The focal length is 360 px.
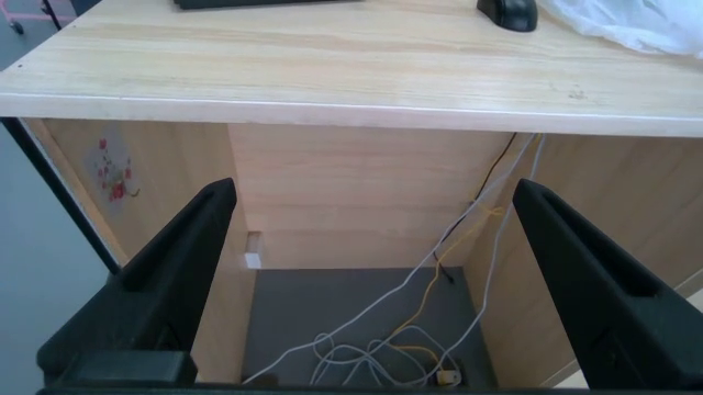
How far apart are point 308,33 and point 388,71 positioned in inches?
3.91

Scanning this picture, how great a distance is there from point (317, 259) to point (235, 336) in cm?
35.5

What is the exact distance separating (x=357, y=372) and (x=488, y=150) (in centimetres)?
70.5

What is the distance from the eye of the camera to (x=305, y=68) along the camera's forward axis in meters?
0.301

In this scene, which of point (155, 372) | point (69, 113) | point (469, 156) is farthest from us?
point (469, 156)

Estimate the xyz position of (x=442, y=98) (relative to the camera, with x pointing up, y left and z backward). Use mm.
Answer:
(87, -78, -286)

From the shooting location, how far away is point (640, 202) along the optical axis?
1.923ft

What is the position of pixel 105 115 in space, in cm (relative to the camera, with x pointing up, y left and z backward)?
(6.8, 17.7, -26.6)

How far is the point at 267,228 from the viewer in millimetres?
1058

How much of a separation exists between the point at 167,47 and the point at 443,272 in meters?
1.098

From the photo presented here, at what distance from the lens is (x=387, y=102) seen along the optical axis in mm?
277

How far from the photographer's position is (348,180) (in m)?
0.938

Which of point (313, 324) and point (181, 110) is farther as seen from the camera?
point (313, 324)

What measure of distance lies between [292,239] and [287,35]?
81.7 centimetres

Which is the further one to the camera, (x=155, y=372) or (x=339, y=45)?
(x=339, y=45)

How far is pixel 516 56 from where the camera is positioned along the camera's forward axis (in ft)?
1.138

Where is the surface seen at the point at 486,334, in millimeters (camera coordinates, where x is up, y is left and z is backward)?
(-393, -435, -1098)

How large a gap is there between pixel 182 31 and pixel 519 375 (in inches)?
41.18

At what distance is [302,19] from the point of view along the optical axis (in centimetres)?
37.3

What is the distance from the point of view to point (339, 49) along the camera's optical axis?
1.071 ft

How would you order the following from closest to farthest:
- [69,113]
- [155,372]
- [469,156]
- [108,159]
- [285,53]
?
[155,372] → [69,113] → [285,53] → [108,159] → [469,156]

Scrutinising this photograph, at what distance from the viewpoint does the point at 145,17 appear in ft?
1.168

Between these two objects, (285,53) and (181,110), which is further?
(285,53)
